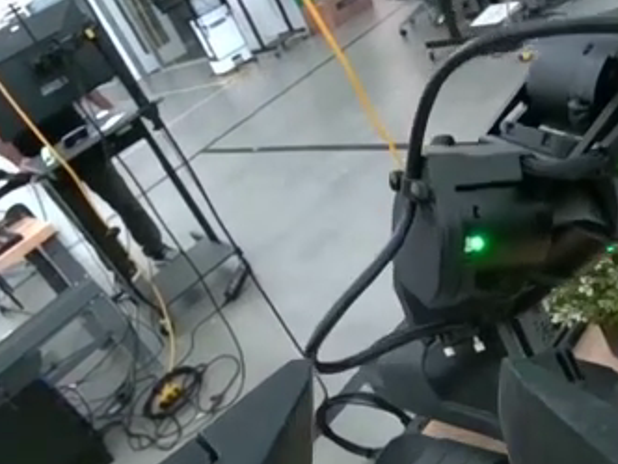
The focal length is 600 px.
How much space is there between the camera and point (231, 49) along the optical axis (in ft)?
22.52

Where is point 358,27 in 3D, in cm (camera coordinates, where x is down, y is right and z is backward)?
(-206.8, 51.1, -624.3)

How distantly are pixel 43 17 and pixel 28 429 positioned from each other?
5.318 feet

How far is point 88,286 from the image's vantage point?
260.0cm

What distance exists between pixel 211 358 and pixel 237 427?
2.66 m

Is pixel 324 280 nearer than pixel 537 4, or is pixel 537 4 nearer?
pixel 324 280

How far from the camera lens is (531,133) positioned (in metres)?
0.30

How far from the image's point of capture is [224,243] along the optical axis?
3.27m

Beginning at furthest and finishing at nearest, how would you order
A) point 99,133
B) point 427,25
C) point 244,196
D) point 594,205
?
point 427,25 → point 244,196 → point 99,133 → point 594,205

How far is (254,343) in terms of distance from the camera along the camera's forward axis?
2.59m

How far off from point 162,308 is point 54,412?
826 millimetres

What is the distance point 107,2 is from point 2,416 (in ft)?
16.01

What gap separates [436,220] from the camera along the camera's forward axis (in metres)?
0.29

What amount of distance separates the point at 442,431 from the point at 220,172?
14.072 ft

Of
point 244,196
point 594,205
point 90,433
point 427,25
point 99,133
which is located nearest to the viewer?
point 594,205

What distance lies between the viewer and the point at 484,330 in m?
0.38

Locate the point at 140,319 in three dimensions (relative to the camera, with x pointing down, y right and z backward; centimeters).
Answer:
(42.4, -80.4, -292.6)

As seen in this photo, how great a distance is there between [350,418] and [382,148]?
6.910 ft

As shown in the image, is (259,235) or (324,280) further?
(259,235)

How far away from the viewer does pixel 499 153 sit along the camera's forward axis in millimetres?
291

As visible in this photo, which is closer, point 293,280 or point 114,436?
point 114,436

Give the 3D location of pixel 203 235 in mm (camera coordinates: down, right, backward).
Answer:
(27, -586, -3448)

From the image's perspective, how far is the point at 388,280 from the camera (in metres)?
2.57
